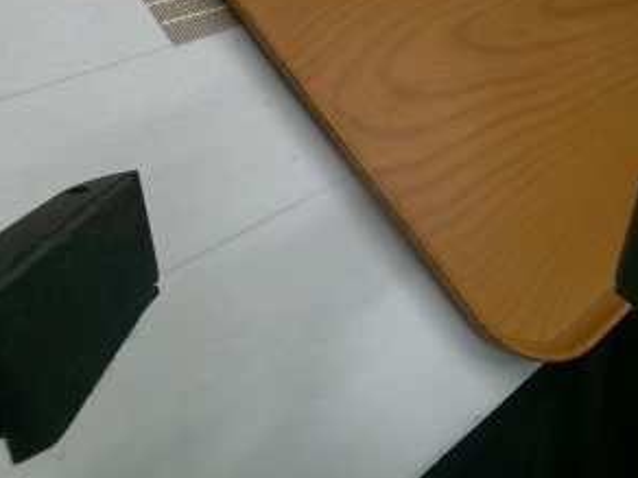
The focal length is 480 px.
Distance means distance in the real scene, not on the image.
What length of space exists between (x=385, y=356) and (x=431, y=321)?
0.077 feet

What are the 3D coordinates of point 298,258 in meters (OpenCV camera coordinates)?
(-0.008, 0.007, 0.182)

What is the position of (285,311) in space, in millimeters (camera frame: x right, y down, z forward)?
(-12, 26, 173)

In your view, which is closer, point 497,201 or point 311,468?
point 311,468

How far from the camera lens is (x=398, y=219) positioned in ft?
0.619

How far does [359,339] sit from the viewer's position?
17.4 cm

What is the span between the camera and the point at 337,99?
21.1 centimetres

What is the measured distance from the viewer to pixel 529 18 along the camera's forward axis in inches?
10.04

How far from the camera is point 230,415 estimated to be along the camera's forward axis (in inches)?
6.16

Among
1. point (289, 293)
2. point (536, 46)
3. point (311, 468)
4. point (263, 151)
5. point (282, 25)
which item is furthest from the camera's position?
point (536, 46)

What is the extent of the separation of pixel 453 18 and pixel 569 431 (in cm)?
20.4

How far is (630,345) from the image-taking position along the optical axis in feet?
0.602

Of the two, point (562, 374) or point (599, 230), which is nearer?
point (562, 374)

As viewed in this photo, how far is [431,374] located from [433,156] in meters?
0.094

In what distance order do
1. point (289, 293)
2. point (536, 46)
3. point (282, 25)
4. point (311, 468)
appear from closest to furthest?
point (311, 468)
point (289, 293)
point (282, 25)
point (536, 46)

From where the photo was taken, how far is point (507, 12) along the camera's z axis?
254mm

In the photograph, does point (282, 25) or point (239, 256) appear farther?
point (282, 25)

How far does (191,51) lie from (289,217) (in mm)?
90

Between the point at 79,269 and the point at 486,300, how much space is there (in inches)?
6.06

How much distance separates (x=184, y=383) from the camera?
0.519 ft

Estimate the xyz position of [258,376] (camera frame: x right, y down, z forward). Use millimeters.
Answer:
(-20, 47, 163)

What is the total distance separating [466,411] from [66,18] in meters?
0.227

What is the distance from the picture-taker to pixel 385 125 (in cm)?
21.0
